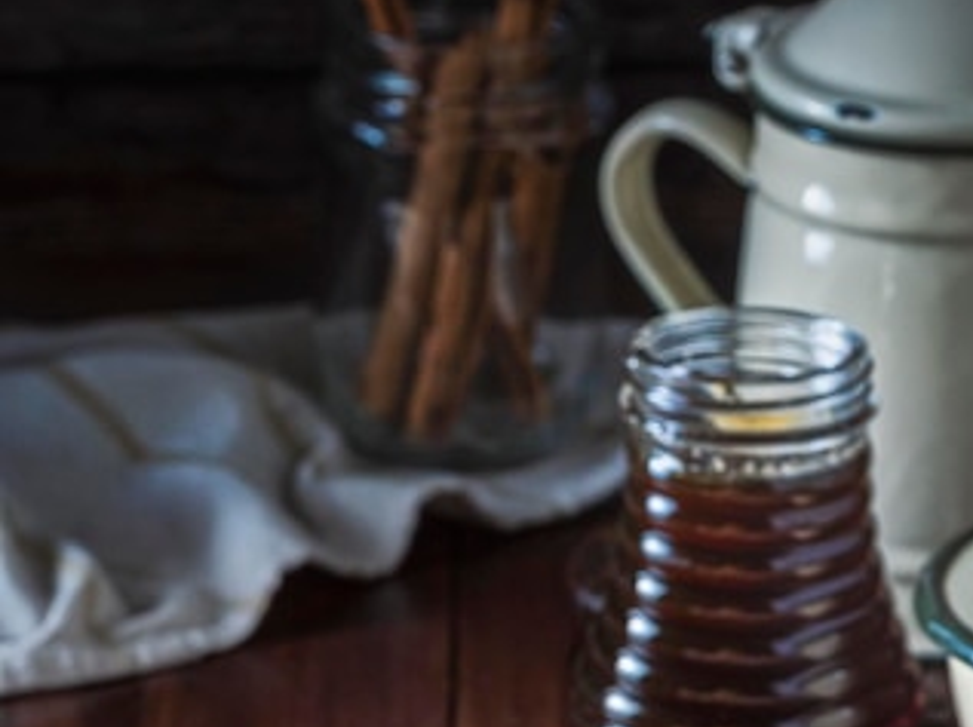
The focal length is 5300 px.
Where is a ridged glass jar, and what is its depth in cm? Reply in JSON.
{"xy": [744, 596], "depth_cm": 110.3}
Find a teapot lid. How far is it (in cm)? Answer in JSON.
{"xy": [953, 53], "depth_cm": 116.3}
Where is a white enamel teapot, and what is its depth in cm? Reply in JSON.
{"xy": [968, 219], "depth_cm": 116.7}
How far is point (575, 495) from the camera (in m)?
1.277
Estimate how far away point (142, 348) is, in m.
1.347
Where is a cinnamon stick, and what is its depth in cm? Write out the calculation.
Position in the image: (425, 228)
Endpoints: (382, 421), (471, 35)
Span in the image = sqrt((471 - 382)^2 + (421 - 35)^2) = 396 px
Physical span: about 9.4 cm
Distance = focal length * physical span / span in the image = 5300 * 9.4 / 396 = 125.8 cm
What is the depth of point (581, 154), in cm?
128.6
